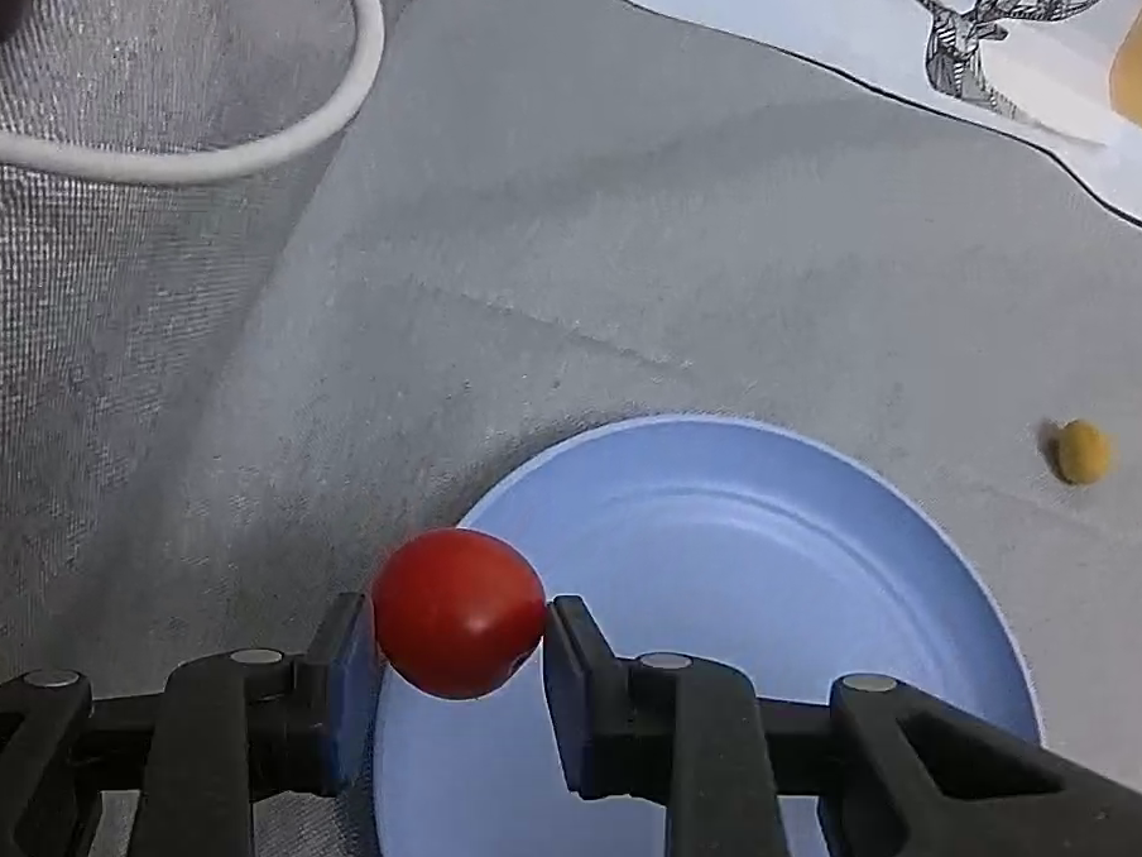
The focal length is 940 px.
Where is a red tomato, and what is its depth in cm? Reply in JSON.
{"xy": [460, 608], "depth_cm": 13.9}
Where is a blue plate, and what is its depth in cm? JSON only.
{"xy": [727, 540], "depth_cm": 25.9}
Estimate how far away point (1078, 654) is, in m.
0.28
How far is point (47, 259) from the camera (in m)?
0.12
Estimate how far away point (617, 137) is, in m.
0.35
